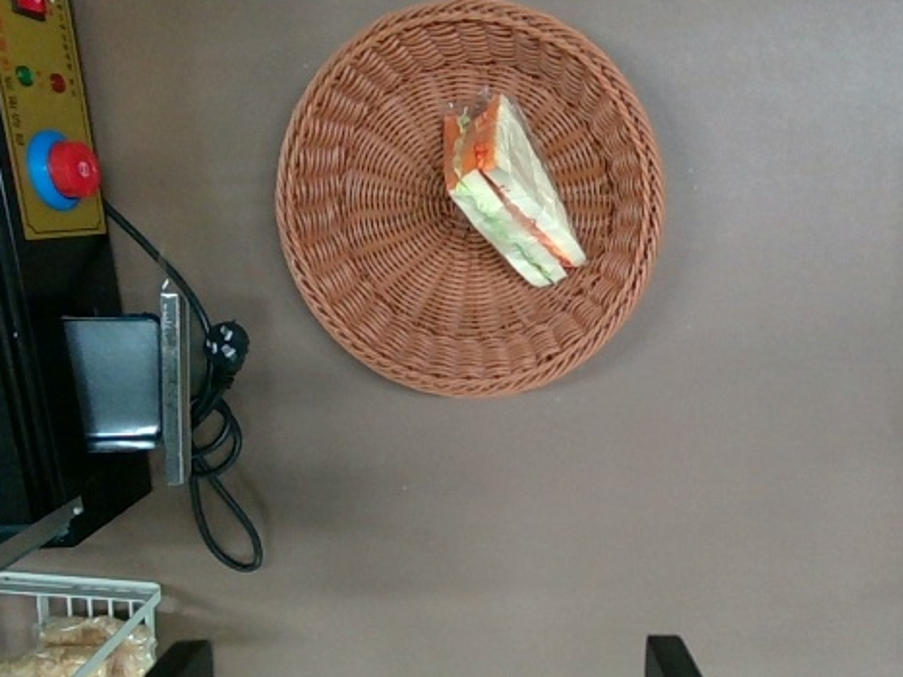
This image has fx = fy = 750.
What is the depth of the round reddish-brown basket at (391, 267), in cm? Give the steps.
True size ~ 28.8 cm
Edge pixels: (277, 197), (662, 197)
Size in the image = 662 - 277 = 385 px
Distance = focal length * true size / size in the image = 750 * 28.8 / 385 = 56.1 cm
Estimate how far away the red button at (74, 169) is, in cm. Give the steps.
True size ~ 4.1 cm
Edge pixels: (74, 142), (74, 198)
Size in the image = 198 - 142 = 56 px
Distance = focal length * true size / size in the image = 750 * 4.1 / 56 = 54.9 cm
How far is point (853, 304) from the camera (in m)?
0.620
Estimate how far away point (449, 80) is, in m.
0.578
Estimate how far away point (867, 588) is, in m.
0.672
